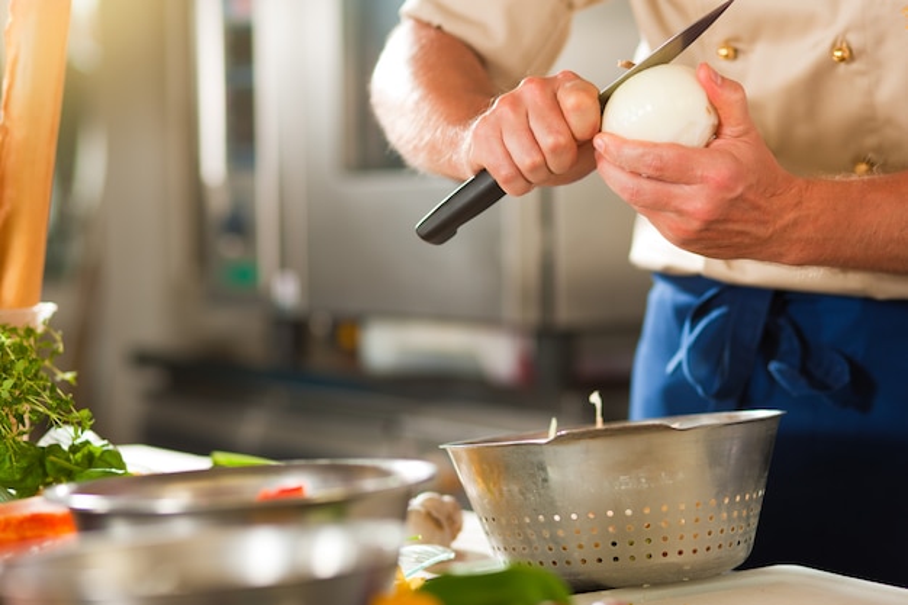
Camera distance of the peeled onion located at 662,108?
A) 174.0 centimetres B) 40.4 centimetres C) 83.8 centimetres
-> A
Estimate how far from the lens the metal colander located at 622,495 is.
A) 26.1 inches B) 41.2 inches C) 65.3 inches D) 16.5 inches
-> C
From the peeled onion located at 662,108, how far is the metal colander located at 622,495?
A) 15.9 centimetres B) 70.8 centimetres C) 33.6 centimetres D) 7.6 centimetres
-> C
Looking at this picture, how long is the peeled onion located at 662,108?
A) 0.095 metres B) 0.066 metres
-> A
